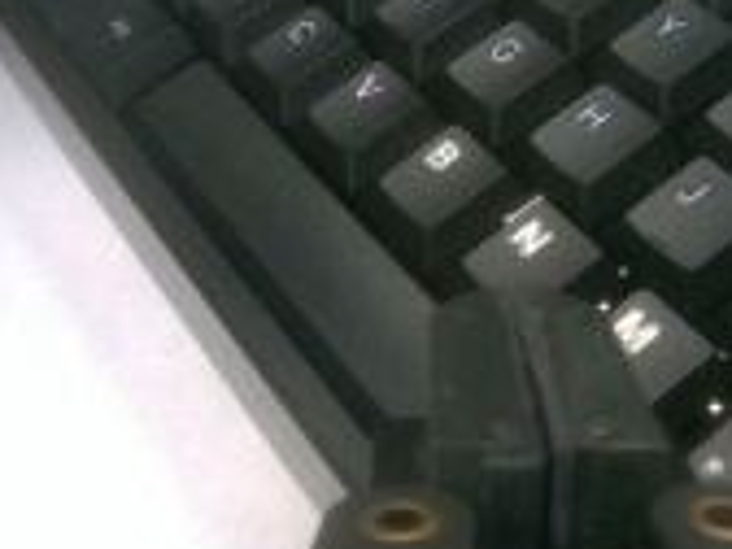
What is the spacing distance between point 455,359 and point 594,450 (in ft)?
0.059

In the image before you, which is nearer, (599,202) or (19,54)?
(599,202)

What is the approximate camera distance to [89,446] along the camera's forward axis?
14.3cm

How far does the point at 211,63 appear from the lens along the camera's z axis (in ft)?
0.541

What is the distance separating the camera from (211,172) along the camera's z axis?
144 mm

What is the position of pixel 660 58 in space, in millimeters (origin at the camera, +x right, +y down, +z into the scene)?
(41, -30, 131)

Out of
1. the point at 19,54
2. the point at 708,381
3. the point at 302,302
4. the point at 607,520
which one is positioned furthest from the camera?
the point at 19,54

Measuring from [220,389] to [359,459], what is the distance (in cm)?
4.2

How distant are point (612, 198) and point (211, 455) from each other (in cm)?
6.7

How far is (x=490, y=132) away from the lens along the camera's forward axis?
134 millimetres

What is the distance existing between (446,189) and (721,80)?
0.134ft

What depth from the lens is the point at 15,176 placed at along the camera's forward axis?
17.9 centimetres

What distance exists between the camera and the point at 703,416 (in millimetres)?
105

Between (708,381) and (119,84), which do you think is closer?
(708,381)

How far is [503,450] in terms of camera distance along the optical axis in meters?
0.072

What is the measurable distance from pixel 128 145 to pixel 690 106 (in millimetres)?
87

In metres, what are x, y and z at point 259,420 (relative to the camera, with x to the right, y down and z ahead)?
(-0.015, 0.021, 0.138)

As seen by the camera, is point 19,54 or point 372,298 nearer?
point 372,298

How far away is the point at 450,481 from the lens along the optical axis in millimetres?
72

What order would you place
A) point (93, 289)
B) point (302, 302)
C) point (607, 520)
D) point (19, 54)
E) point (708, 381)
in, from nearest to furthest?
1. point (607, 520)
2. point (708, 381)
3. point (302, 302)
4. point (93, 289)
5. point (19, 54)

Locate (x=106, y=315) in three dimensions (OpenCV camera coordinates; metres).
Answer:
(-0.042, 0.007, 0.156)

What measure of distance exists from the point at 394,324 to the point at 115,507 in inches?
1.96

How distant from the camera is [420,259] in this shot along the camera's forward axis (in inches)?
5.00
